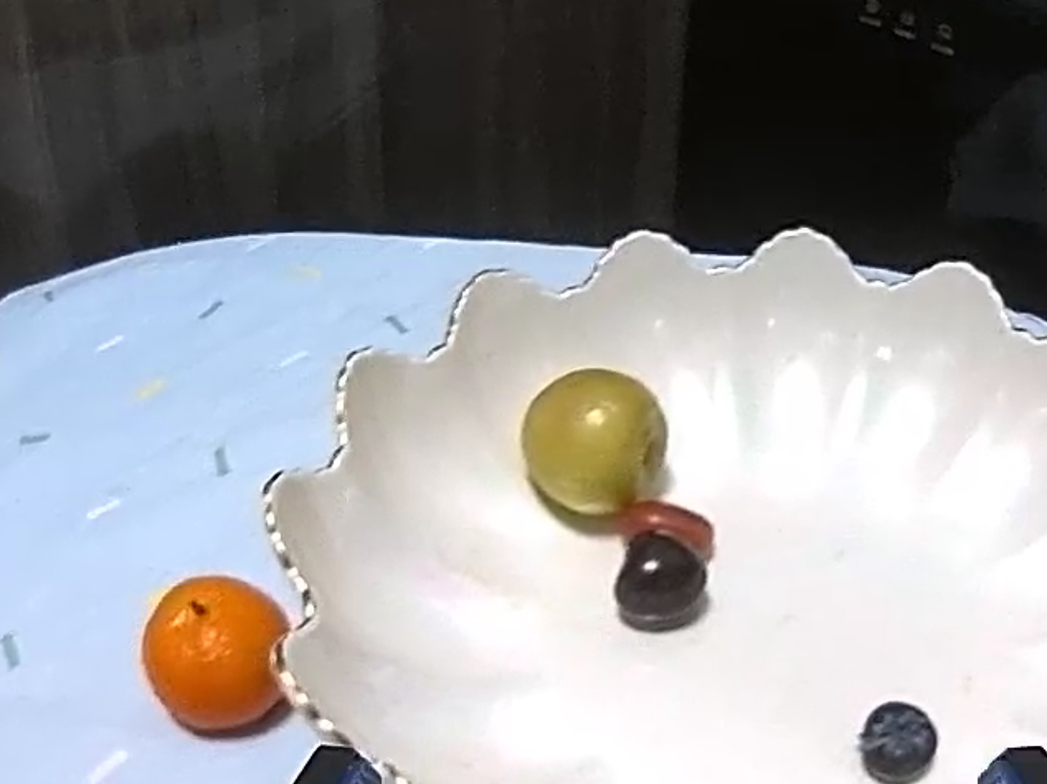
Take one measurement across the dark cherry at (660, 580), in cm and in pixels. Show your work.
Real size ≈ 3.1 cm
Edge pixels: (660, 530), (660, 632)
Size in pixels = 632 - 530 = 102 px
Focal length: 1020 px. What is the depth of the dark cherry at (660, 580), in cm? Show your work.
Distance = focal length · real size / size in pixels = 1020 · 3.1 / 102 = 31.0 cm
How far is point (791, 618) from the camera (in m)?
0.314
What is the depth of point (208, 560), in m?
0.323
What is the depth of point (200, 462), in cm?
36.2
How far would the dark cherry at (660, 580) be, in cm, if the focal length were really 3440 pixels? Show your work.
Distance = focal length · real size / size in pixels = 3440 · 3.1 / 102 = 104.5 cm
